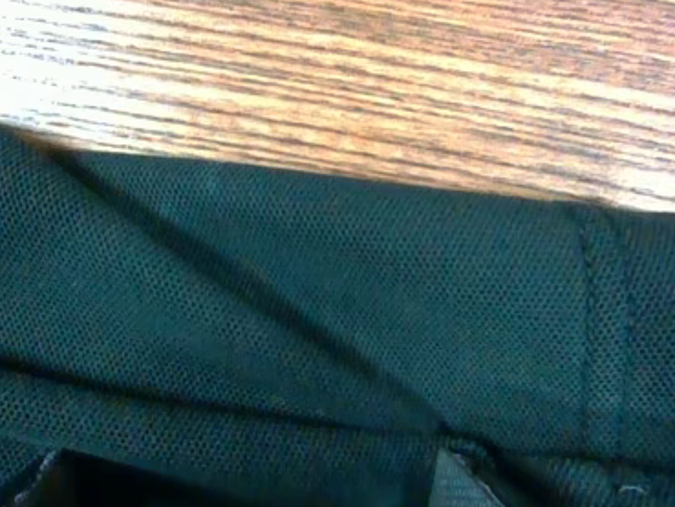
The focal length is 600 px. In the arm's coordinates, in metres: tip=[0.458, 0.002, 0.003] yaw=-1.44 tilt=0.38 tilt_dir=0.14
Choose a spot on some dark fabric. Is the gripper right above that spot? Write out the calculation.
Dark fabric: at (235, 326)
Going straight down, the gripper lands at: (271, 466)
Offset right in the picture ≈ -0.006 m
Offset up in the picture ≈ 0.023 m
Picture right, in the arm's axes = (cos(yaw), sin(yaw)) = (cos(-1.44), sin(-1.44)) = (0.130, -0.991)
Picture up, in the arm's axes = (-sin(yaw), cos(yaw)) = (0.991, 0.130)
Move = offset right · picture right + offset up · picture up = -0.006 · (0.130, -0.991) + 0.023 · (0.991, 0.130) = (0.022, 0.009) m
Target = tip + move = (0.458, 0.002) + (0.022, 0.009) = (0.480, 0.011) m
Length of the move = √(0.022² + 0.009²) = 0.024 m
Lined up (within 0.02 m)? 0.024 ≥ 0.02, so no
